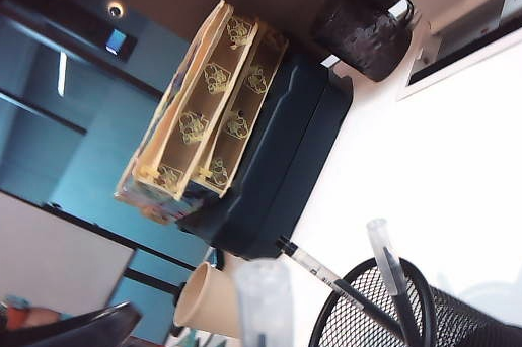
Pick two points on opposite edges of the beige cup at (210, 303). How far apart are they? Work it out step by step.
Actual size ≈ 6.5 cm
Edges: (205, 330), (218, 271)
Apparent size = √((218 − 205)² + (330 − 271)²) = 60 px
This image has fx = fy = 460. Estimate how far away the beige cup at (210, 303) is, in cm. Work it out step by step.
Distance = focal length × actual size / apparent size = 460 × 6.5 / 60 = 49.8 cm
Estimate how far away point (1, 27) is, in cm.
319.7
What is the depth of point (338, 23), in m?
0.523
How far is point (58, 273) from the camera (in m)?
2.378
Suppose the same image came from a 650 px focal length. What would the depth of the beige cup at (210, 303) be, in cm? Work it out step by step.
Distance = focal length × actual size / apparent size = 650 × 6.5 / 60 = 70.4 cm
